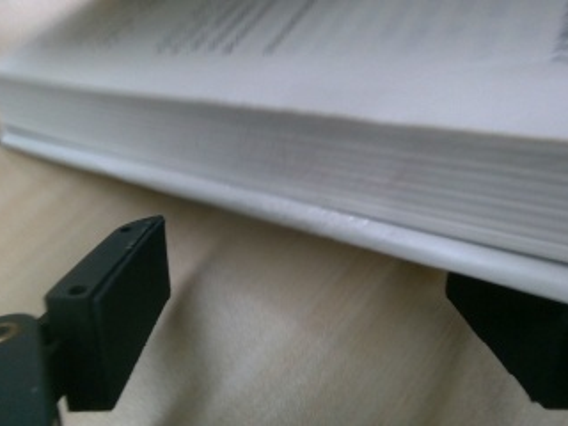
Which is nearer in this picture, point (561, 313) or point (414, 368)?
point (561, 313)

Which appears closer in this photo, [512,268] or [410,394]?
[512,268]

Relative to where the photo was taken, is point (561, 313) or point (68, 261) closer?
point (561, 313)

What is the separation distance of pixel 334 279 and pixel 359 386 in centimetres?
2.9

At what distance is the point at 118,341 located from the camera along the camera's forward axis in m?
0.066

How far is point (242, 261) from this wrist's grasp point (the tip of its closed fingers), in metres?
0.020

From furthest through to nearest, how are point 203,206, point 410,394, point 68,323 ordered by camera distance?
point 203,206 → point 410,394 → point 68,323

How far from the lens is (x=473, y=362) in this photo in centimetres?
9.3

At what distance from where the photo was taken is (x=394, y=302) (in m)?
0.109

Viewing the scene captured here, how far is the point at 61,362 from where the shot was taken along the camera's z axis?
0.061 metres

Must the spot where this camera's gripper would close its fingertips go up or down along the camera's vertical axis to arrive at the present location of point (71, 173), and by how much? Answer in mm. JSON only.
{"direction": "up", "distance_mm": 20}

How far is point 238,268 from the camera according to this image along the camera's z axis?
0.373 feet

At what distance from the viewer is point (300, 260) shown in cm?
11.6

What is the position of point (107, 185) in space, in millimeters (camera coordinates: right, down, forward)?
(-56, -9, 120)

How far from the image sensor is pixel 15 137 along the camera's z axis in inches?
5.22

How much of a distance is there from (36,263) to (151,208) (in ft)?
0.130

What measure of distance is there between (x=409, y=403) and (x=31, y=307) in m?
0.098

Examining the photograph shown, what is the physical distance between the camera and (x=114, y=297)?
0.066 meters

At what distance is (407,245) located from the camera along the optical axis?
0.243 ft

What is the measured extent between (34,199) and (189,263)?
0.196ft

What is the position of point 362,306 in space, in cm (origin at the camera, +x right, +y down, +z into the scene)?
(2.2, 2.6, 10.9)

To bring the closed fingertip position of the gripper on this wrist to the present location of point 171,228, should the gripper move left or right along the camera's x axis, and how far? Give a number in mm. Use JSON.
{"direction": "left", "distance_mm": 39}

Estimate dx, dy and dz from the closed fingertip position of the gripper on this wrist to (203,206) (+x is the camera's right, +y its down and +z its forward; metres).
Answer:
(-0.032, -0.010, 0.010)

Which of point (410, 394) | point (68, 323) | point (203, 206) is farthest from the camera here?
point (203, 206)

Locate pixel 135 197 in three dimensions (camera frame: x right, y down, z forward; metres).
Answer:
(-0.045, -0.005, 0.116)
